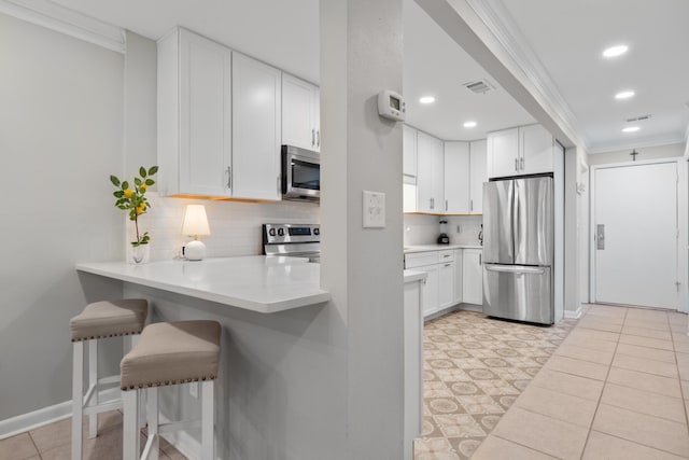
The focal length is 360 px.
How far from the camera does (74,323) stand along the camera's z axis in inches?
66.0

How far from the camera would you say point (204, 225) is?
8.66 feet

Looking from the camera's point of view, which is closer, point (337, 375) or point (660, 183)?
point (337, 375)

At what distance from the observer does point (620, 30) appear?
2.38 metres

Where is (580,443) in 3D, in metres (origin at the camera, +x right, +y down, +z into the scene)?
(1.26, 1.13, 1.94)

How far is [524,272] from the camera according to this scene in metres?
4.33

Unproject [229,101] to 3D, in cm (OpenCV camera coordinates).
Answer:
(-83, -93, 265)

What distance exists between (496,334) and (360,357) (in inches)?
129

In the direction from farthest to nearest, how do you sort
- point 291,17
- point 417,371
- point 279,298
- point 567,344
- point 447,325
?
point 447,325, point 567,344, point 291,17, point 417,371, point 279,298

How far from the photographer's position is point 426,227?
5535 mm

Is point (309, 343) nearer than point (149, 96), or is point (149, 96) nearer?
point (309, 343)

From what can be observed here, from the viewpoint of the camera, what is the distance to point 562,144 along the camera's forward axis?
4.52 m

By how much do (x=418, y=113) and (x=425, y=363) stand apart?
2.66 m

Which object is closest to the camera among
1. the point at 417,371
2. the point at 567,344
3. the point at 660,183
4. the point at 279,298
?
the point at 279,298

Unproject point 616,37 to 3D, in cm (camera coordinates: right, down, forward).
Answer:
(183, -130, 246)

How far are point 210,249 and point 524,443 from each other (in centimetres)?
241

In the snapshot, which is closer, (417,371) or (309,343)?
(309,343)

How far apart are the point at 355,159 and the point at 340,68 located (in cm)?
29

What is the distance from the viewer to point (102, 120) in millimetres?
2402

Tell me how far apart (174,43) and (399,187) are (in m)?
1.99

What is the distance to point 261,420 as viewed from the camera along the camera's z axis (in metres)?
1.44

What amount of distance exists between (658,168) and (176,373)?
21.2 feet

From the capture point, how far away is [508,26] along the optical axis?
225cm
